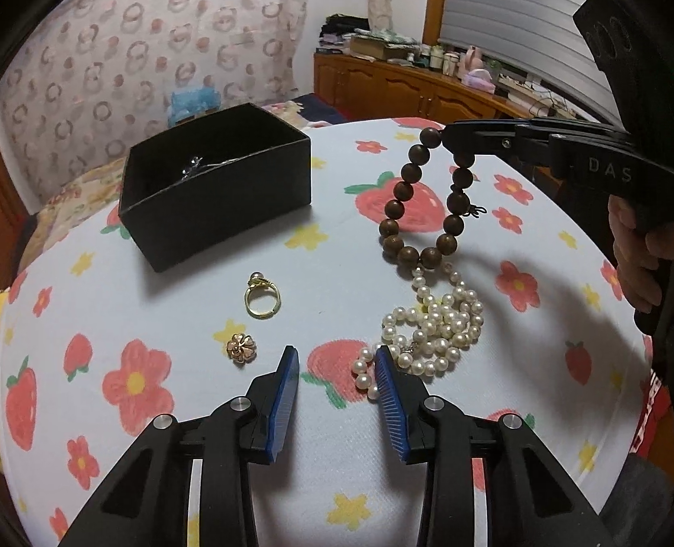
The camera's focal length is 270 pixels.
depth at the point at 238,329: 0.136 metres.
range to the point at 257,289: 0.152 metres.
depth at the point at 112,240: 0.175 metres.
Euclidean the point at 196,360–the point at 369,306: 0.101 metres.
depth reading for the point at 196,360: 0.122 metres.
